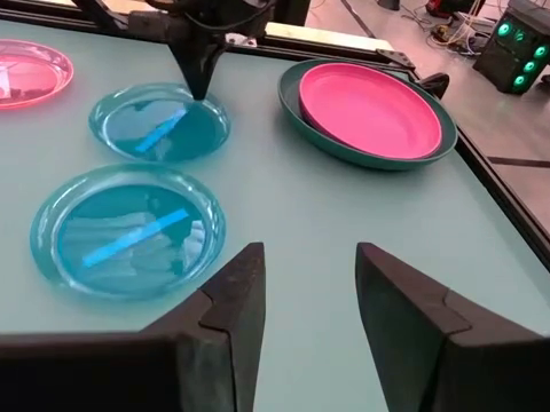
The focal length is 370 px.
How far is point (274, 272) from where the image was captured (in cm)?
33.1

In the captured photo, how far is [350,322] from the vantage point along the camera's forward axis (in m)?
0.312

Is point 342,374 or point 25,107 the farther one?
point 25,107

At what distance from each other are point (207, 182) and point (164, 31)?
0.539ft

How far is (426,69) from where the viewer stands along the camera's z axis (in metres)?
3.249

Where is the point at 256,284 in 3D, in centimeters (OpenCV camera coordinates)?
(-0.4, 1.7, 8.0)

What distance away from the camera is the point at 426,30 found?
3.972 metres

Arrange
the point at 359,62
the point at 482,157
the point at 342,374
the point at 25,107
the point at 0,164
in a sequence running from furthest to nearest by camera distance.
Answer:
the point at 359,62 → the point at 482,157 → the point at 25,107 → the point at 0,164 → the point at 342,374

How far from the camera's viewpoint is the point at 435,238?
0.403m

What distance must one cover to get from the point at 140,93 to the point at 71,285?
28.5 cm

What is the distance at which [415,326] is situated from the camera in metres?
0.070

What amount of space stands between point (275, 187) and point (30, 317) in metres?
0.249

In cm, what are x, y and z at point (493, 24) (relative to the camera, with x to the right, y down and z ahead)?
(225.4, -187.4, 381.3)

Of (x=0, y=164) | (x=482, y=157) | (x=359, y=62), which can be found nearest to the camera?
(x=0, y=164)

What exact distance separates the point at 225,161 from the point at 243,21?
155 mm

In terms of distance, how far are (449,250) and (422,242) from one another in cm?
3.1

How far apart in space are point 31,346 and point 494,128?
321.7 centimetres

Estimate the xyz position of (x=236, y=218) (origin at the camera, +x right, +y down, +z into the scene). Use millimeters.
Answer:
(-38, 12, 366)

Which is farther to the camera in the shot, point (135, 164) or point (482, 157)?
point (482, 157)

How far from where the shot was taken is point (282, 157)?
446mm

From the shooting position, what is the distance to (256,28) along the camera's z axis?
1.393ft

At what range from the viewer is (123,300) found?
284mm

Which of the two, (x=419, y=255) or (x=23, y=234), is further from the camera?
(x=419, y=255)
